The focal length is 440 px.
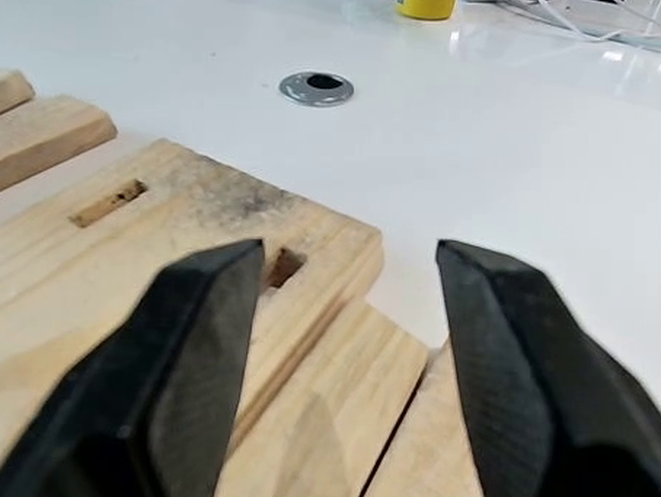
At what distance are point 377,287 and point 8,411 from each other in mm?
139

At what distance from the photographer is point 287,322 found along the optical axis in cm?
15.5

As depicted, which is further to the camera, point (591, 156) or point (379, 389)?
point (591, 156)

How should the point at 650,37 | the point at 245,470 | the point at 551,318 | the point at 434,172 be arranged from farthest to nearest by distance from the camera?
the point at 650,37
the point at 434,172
the point at 245,470
the point at 551,318

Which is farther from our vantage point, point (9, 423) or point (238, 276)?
point (9, 423)

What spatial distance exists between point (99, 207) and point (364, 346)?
13.3 centimetres

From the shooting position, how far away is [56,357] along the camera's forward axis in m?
0.14

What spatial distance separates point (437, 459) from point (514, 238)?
0.461 feet

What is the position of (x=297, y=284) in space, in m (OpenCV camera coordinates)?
(-0.012, 0.014, 0.169)

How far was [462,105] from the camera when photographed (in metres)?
0.34

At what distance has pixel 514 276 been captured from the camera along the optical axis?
0.244 feet

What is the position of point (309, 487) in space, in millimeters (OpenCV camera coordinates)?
(-6, 63, 119)

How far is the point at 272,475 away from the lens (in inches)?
4.75

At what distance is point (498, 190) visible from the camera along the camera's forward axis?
0.26m

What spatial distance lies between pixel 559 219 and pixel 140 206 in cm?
21.7

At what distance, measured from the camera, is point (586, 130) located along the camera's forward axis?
323 millimetres

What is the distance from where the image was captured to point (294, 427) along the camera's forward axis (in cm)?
13.0

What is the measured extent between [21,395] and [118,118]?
219 millimetres

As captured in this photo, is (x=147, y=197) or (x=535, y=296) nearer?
(x=535, y=296)

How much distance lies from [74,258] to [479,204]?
202 mm

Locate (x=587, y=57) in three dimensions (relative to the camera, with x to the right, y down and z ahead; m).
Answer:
(0.259, -0.192, 0.438)

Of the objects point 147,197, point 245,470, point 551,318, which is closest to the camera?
point 551,318

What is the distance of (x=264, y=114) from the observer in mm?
314
